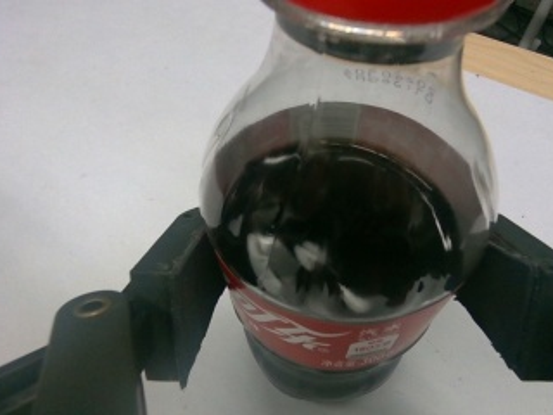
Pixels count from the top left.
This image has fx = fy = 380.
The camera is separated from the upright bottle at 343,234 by 7 cm.
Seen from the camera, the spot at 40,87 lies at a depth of 28 cm.
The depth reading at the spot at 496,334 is 8 cm.
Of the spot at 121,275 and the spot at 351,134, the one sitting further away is the spot at 121,275.
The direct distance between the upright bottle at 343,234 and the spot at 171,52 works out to 28 cm.
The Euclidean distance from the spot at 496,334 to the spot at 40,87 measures 32 cm.
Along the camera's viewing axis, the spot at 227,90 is 27 cm out.
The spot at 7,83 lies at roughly 28 cm from the camera.
